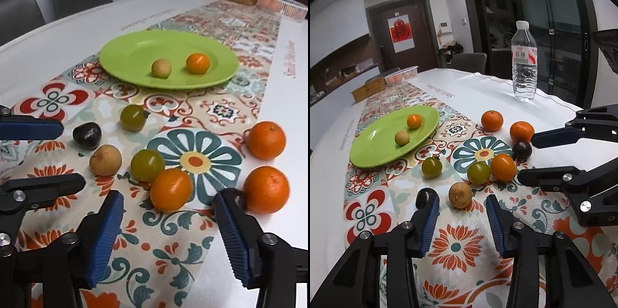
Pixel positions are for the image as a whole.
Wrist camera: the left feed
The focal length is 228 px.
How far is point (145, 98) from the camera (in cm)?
27.6
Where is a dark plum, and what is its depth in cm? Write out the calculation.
Position in the image: (87, 135)
Edges: (87, 122), (87, 150)
Size in pixels = 150 - 122 = 28 px
True size: about 2.6 cm
Distance from the camera = focal length * true size / size in pixels = 228 * 2.6 / 28 = 21.2 cm
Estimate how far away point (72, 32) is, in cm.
46.4
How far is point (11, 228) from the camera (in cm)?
8.6
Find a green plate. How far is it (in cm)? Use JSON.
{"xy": [129, 57], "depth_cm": 34.7}
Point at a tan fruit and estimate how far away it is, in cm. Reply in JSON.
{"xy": [106, 160], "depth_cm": 17.7}
